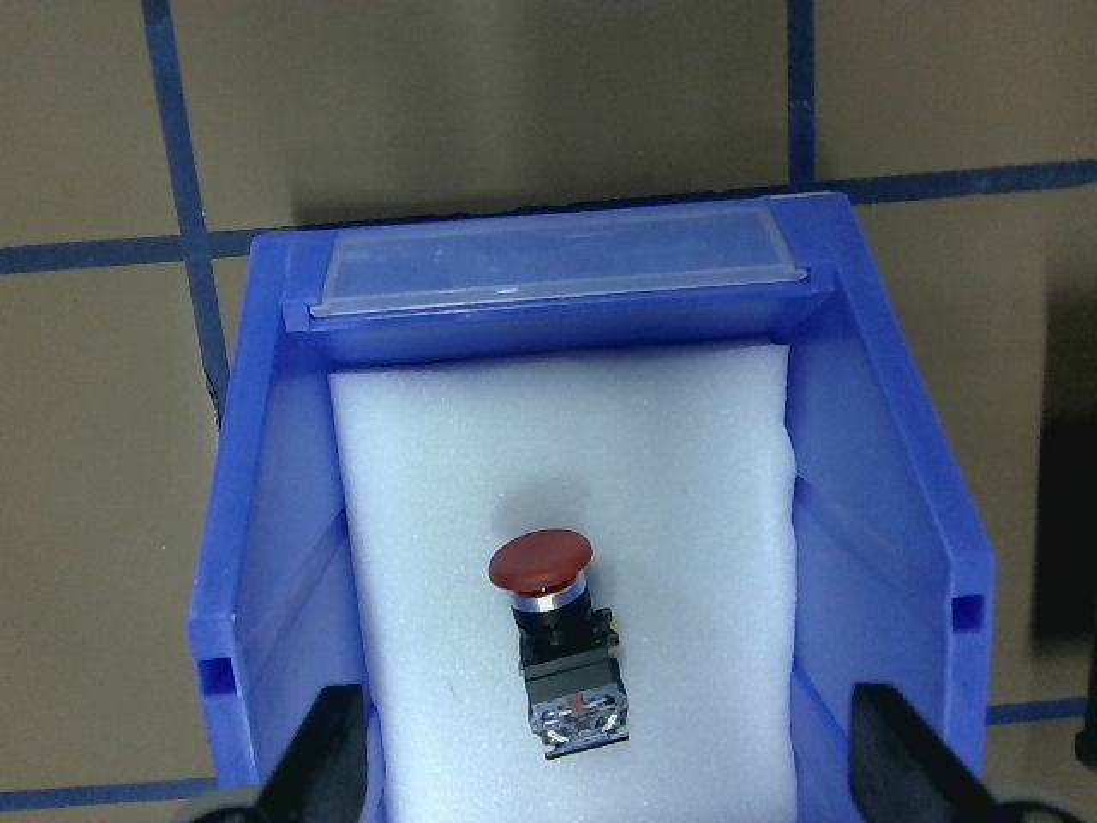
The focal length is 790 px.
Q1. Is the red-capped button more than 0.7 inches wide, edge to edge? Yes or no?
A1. Yes

